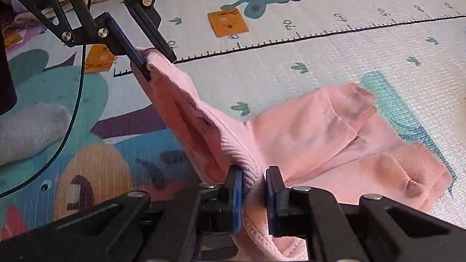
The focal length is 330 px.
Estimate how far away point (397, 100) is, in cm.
41.8
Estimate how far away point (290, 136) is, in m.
0.35
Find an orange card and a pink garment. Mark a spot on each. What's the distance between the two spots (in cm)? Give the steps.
Orange card: pixel (226, 23), depth: about 55.8 cm
Pink garment: pixel (328, 139), depth: about 34.6 cm
Difference across the image: about 21.7 cm
Depth difference = 55.8 - 34.6 = 21.2 cm
Total distance = sqrt(difference across the image^2 + depth difference^2) = sqrt(21.7^2 + 21.2^2) = 30.3 cm
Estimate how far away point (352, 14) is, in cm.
58.1
